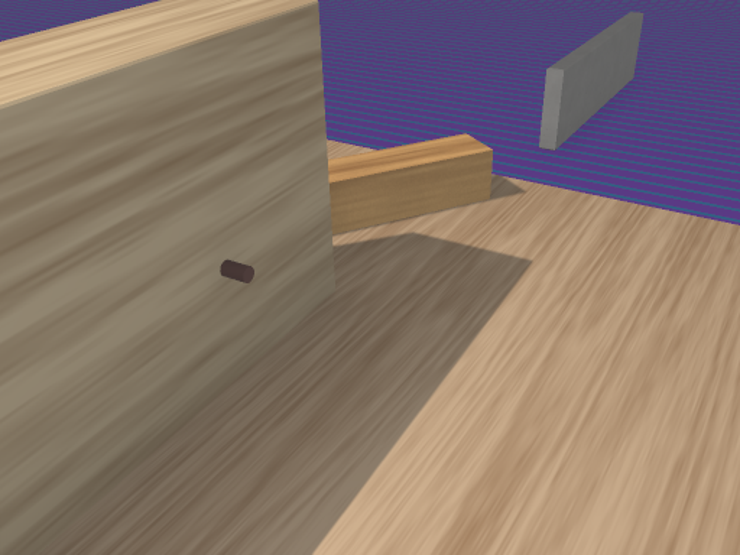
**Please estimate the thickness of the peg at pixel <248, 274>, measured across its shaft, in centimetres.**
0.4 centimeters.

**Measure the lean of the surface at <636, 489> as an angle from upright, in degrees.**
90 degrees.

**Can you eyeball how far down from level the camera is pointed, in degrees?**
31 degrees.

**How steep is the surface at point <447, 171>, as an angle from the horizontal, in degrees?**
90 degrees.

